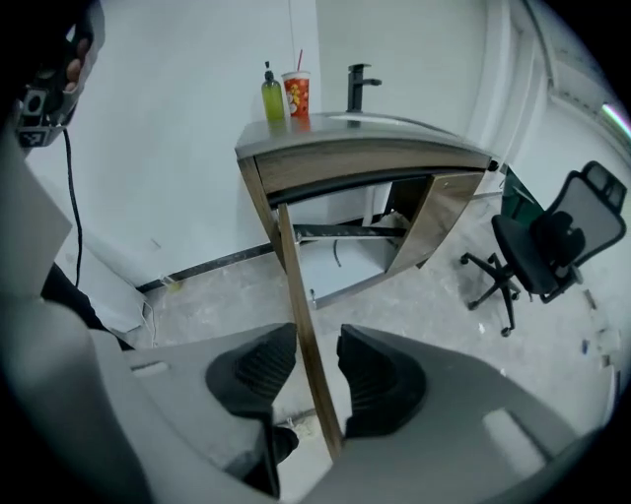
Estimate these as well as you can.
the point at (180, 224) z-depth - 62.3 cm
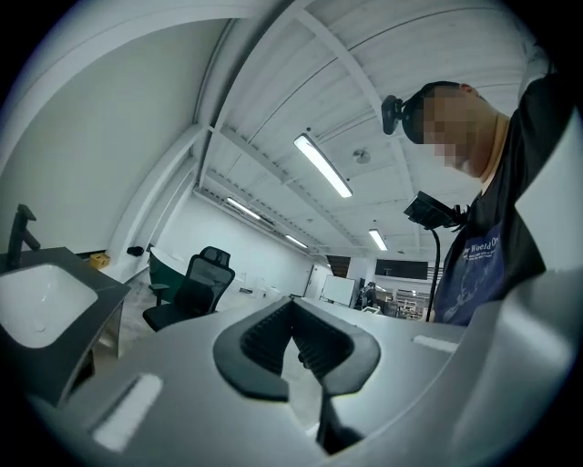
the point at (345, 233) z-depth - 373.7 cm
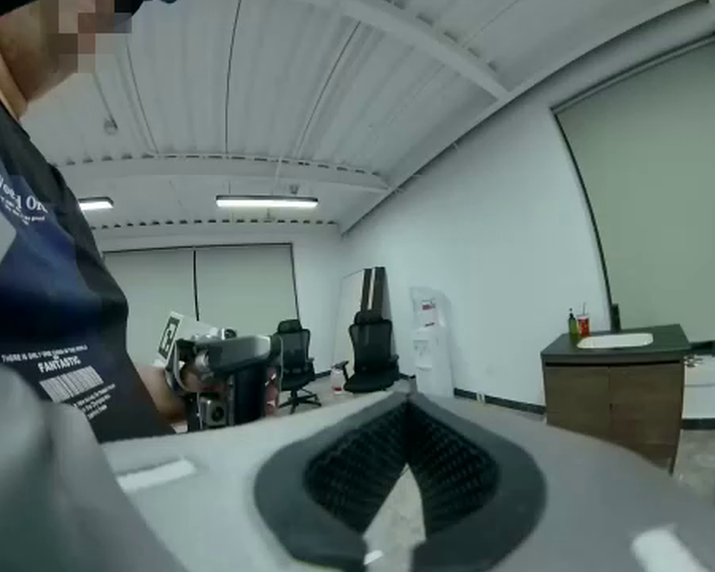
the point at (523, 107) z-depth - 130.8 cm
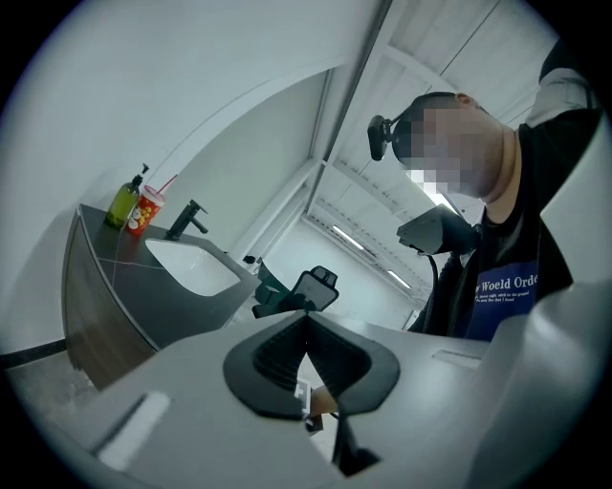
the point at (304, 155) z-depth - 190.8 cm
